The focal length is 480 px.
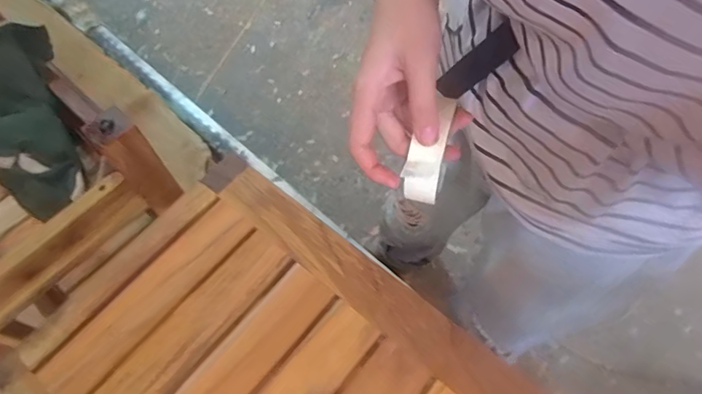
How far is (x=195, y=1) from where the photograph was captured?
184.4 cm

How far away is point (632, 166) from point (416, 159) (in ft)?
0.49

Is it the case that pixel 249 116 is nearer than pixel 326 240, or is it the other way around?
pixel 326 240

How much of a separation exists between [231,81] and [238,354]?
136.9cm

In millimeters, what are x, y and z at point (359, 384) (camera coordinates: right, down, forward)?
(7, 151, 384)

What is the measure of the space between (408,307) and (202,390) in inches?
7.14

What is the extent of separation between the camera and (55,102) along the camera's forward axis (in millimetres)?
613

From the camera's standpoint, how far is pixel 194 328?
40.7 centimetres

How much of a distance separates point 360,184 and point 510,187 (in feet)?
3.33

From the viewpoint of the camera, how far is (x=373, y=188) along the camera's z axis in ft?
4.78

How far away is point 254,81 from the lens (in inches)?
65.14

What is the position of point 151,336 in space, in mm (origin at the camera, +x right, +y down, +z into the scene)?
(-171, 119, 404)

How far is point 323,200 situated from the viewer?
1.43 meters

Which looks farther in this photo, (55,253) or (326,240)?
(55,253)

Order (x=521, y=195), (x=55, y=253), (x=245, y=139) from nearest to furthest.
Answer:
1. (x=521, y=195)
2. (x=55, y=253)
3. (x=245, y=139)

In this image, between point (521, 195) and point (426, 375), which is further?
point (521, 195)

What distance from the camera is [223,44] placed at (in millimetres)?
1660

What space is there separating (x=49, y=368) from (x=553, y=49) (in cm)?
44.8

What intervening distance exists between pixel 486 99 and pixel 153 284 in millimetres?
334

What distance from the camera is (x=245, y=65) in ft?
5.47

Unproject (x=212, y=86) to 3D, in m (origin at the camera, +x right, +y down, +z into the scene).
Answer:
(-0.463, -0.368, 1.577)

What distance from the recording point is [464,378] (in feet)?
1.25

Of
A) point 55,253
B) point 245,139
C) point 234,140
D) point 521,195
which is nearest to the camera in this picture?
point 521,195
